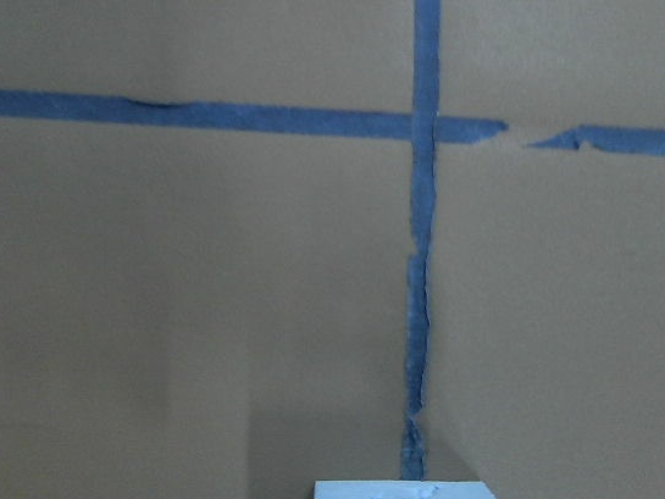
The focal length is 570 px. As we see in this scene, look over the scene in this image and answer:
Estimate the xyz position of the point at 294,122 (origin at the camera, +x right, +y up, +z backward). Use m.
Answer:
(-0.014, 0.048, -0.212)

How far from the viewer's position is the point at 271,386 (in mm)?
209

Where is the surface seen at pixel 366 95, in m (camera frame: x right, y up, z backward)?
(0.013, 0.058, -0.213)

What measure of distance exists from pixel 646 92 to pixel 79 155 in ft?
0.71

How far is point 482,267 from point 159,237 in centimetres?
12.0

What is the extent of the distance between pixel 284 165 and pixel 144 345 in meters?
0.08

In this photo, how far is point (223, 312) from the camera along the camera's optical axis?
0.21 m

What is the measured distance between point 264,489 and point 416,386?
0.219 feet

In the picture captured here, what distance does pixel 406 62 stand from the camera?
0.21m

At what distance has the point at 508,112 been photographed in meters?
0.21

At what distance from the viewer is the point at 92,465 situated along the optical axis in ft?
0.68

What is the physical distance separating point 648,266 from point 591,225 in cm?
2.7

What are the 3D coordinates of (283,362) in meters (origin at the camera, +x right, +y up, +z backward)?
(-0.018, -0.042, -0.209)

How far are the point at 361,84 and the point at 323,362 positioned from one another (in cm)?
10.5

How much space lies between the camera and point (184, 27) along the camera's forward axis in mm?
212

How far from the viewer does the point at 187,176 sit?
211 millimetres

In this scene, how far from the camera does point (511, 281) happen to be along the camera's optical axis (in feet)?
0.69

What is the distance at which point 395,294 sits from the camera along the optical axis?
211mm
